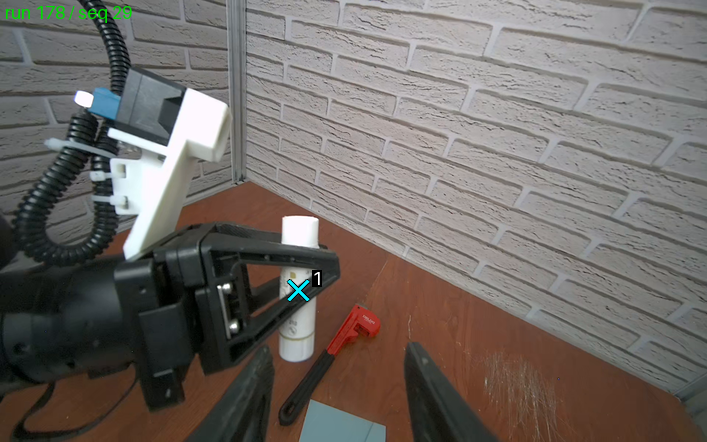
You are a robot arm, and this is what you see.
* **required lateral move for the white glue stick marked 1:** Left
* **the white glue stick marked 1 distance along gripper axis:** 58 mm
